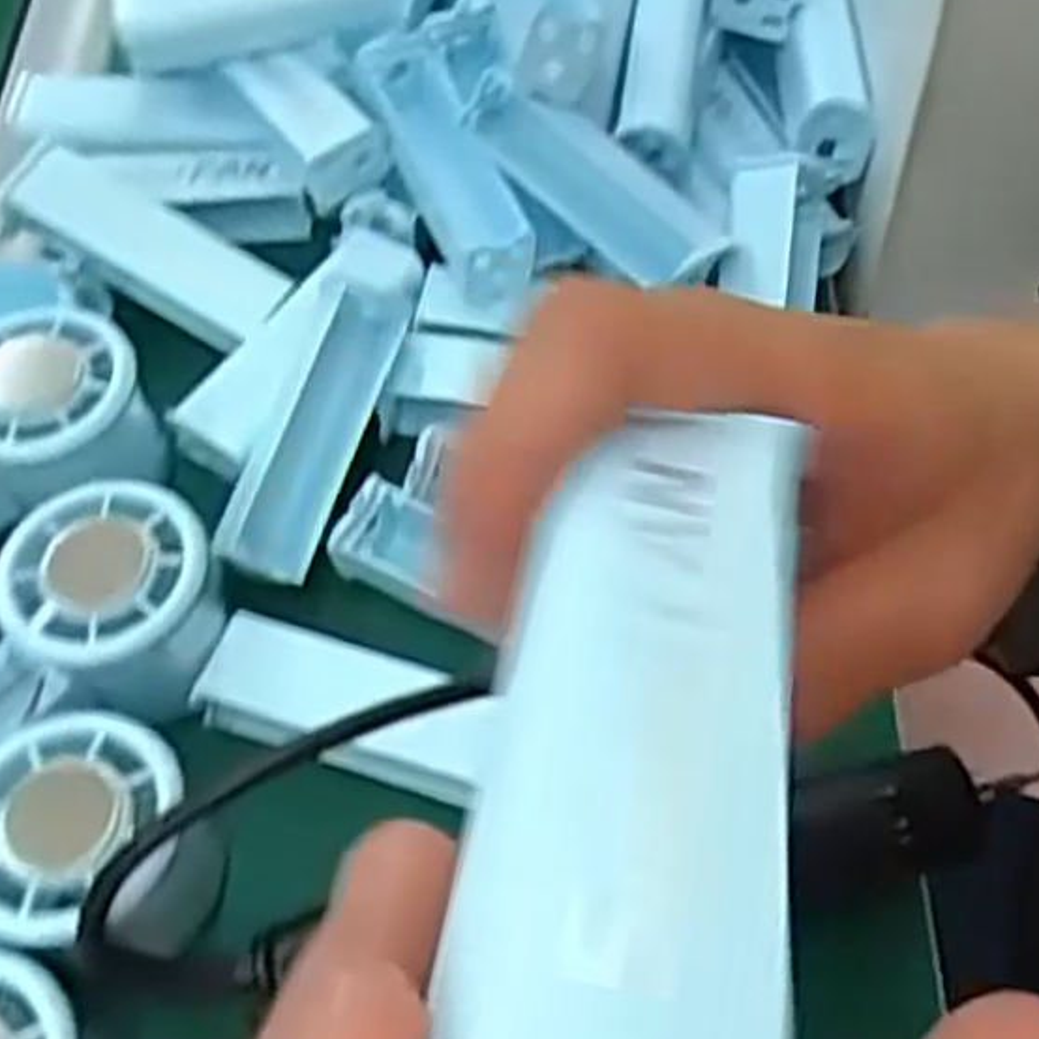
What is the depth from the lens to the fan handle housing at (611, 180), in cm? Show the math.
Edge pixels: (478, 90), (706, 280)
True size parallel to the image plane: about 10.2 cm
Size in the image = sqrt((706 - 478)^2 + (280 - 90)^2) = 297 px
Focal length: about 1340 px
Distance = focal length * true size / size in the image = 1340 * 10.2 / 297 = 46.0 cm
